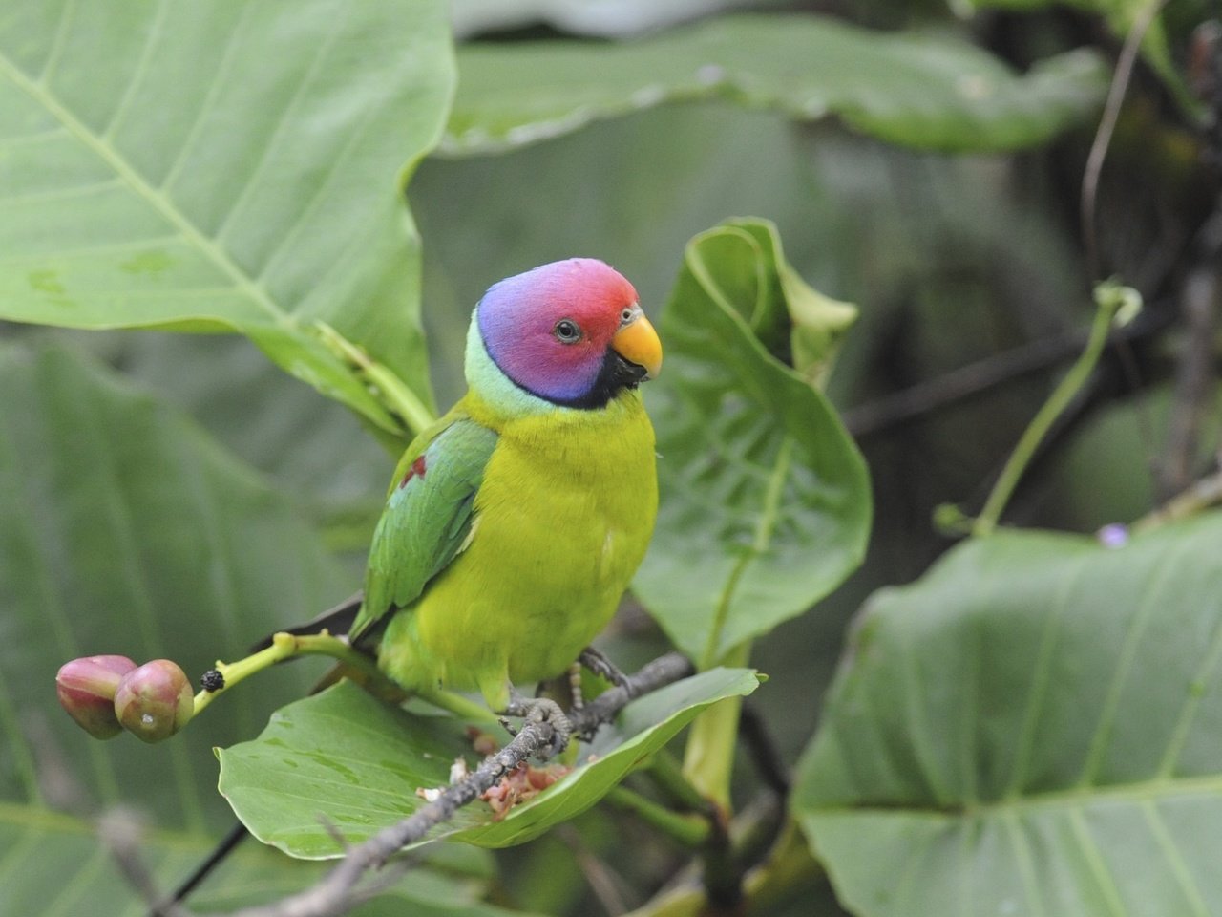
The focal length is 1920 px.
1. From end to end, how long is the leaf stem located at 1057,400?
[1] 8 centimeters [2] 6 centimeters [3] 4 centimeters [4] 12 centimeters
1
2. What's the camera depth reading for the large green leaf located at 772,78?
[1] 104 centimeters [2] 61 centimeters
2
3. Out of the thin branch located at 989,374 and the leaf stem located at 1057,400, which is closer in?
[1] the thin branch [2] the leaf stem
2
